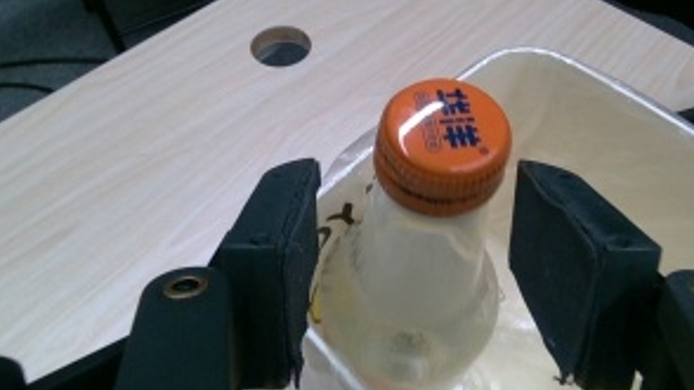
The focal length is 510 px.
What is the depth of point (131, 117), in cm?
37.7
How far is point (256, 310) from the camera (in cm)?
7.7
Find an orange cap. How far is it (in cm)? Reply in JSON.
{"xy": [444, 135], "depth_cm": 8.5}
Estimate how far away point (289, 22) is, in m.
0.44
